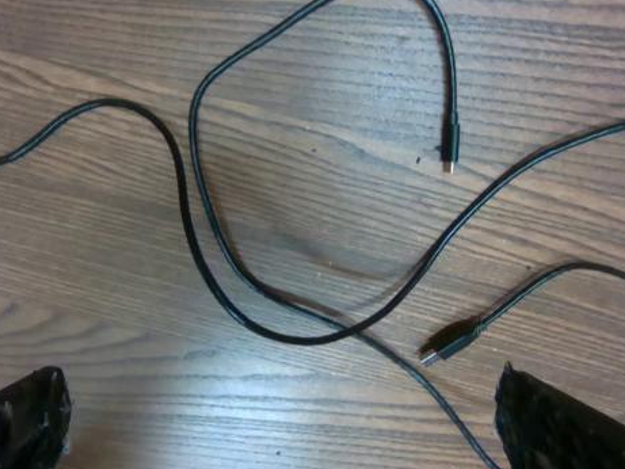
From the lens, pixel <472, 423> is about 32.1 cm away.
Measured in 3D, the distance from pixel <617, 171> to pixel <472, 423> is 19.4 cm.
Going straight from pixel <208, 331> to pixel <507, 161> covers 22.4 cm.
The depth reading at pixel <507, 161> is 28.0 cm.
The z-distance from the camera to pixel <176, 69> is 26.1 cm.
